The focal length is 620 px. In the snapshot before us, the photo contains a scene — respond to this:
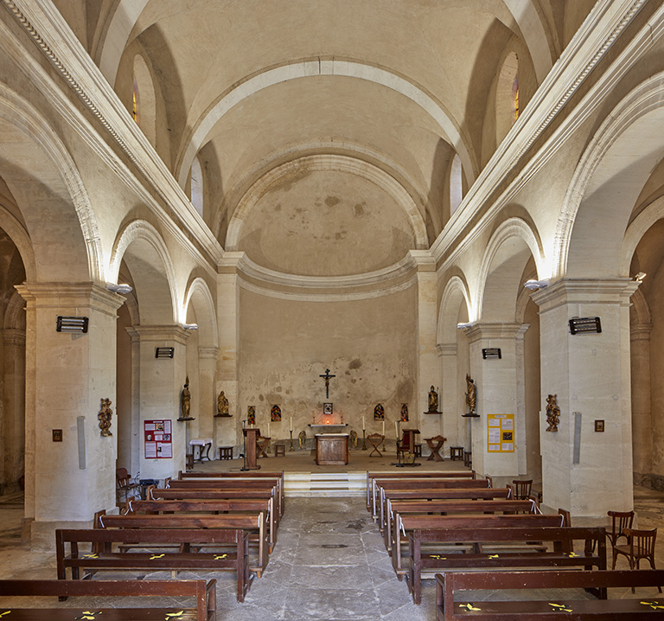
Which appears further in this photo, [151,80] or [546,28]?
[151,80]

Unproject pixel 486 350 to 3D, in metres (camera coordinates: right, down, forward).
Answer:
(3.48, 0.91, 13.93)

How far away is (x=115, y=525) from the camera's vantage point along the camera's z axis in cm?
780

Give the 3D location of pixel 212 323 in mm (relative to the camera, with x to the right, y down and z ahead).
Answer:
(-3612, 378, 18609)

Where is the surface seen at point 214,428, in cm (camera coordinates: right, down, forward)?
(-360, 362, 1894)

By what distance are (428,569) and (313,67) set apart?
12.4 m

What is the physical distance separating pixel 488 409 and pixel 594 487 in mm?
4728

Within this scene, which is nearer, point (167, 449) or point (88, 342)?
point (88, 342)

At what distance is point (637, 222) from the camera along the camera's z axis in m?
11.4

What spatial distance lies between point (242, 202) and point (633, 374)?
40.2 ft

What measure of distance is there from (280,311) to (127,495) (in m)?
10.2

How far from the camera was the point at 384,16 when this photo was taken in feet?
43.1

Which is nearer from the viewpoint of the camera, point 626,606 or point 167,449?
point 626,606

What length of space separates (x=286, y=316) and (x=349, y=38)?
10.4 meters

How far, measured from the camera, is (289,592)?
289 inches

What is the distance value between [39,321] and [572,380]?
8116mm

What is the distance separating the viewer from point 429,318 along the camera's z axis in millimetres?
19094

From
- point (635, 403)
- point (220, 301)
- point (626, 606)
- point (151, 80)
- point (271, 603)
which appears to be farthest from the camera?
point (220, 301)

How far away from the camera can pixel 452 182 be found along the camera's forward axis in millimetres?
17453

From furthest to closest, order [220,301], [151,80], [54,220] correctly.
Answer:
[220,301], [151,80], [54,220]

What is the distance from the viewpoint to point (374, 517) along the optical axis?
11.3 metres

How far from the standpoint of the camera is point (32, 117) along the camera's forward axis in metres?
7.47

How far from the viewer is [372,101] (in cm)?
1700
